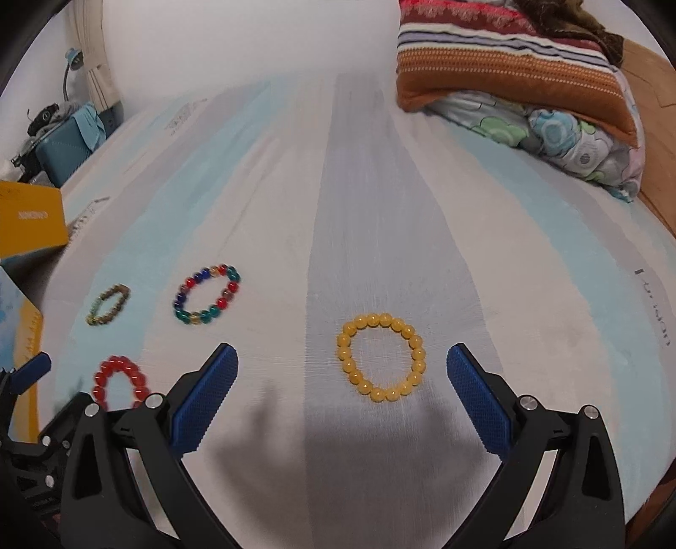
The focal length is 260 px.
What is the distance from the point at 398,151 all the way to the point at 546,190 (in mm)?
290

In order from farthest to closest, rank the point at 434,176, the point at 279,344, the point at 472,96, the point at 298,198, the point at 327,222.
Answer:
the point at 472,96
the point at 434,176
the point at 298,198
the point at 327,222
the point at 279,344

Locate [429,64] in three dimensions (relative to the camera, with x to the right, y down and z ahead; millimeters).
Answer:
(203, -503, 445)

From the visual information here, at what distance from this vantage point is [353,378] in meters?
0.165

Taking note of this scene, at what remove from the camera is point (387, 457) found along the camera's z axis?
133 mm

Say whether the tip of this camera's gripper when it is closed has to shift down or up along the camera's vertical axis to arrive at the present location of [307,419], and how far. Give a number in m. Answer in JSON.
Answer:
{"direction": "down", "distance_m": 0.056}

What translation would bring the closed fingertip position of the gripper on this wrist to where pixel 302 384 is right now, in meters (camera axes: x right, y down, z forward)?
(-0.030, 0.037, 0.035)

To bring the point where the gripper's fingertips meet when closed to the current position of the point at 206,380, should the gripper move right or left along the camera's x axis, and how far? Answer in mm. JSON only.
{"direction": "left", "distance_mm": 52}

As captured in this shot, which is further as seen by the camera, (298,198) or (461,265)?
(298,198)

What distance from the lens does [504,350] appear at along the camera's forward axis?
0.176 meters

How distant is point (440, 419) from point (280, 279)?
0.557ft

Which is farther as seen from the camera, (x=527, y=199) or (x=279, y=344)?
(x=527, y=199)

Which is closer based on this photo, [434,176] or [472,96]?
[434,176]

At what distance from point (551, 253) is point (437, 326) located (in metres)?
0.201

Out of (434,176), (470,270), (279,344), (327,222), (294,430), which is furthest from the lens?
(434,176)

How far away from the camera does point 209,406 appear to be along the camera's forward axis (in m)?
0.078

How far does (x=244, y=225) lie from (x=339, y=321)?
0.161 meters

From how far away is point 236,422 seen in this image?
0.143 meters

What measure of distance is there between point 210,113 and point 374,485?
91.3cm

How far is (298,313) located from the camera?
0.200 m

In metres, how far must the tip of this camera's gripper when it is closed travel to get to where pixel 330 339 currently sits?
0.059

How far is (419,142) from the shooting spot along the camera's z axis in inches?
17.51

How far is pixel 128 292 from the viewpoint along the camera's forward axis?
20.6 cm

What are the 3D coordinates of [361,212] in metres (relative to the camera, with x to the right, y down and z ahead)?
(0.019, -0.070, 0.285)

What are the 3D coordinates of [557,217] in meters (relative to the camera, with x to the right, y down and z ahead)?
(0.332, -0.090, 0.298)

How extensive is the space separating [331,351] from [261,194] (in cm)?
23.1

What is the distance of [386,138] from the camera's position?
1.479 ft
